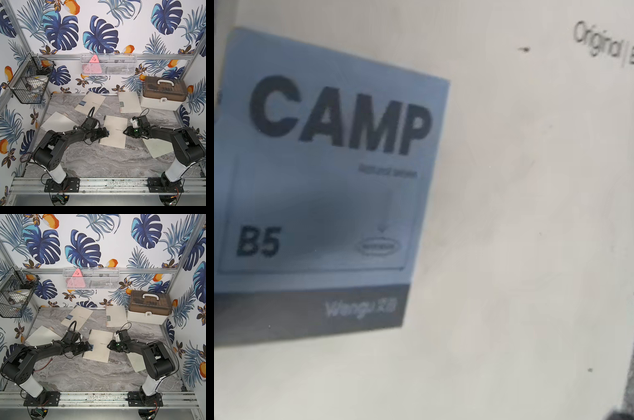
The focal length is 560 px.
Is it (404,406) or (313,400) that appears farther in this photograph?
(404,406)

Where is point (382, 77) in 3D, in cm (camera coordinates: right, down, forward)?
(-1.0, -2.7, 11.7)

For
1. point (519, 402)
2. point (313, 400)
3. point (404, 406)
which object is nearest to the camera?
point (313, 400)

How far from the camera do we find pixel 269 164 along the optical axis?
0.343 ft

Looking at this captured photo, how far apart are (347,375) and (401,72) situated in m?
0.067

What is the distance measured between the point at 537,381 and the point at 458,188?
0.079 m

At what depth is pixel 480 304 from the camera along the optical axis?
16.1 centimetres

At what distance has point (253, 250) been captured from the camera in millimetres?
107

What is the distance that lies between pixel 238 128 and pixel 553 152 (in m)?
0.099

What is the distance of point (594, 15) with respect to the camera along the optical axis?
164mm

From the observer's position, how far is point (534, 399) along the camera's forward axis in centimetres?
19.4

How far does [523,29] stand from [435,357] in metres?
0.083

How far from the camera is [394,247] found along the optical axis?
0.436 feet

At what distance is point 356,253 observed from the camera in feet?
0.411

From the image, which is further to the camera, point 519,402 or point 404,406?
point 519,402

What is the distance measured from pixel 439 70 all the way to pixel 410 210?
0.102ft

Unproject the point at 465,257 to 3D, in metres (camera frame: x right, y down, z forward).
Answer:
(0.010, 0.011, 0.151)

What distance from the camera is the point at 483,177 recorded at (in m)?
0.148

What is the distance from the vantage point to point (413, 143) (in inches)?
5.05

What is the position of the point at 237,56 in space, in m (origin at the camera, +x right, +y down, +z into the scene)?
(-0.034, -0.026, 0.094)

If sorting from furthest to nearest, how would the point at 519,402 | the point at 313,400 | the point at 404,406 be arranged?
the point at 519,402 > the point at 404,406 > the point at 313,400

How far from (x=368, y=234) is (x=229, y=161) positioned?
38mm
